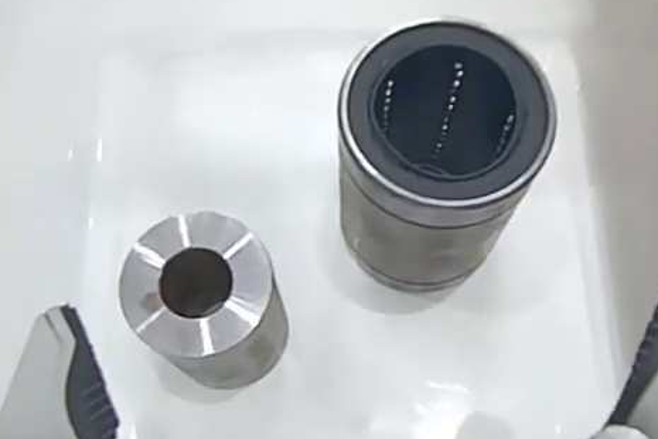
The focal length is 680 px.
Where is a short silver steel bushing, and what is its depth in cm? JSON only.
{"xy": [205, 300], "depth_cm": 17.7}
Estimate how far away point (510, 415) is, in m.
0.207
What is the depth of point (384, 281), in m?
0.213
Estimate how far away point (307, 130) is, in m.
0.232
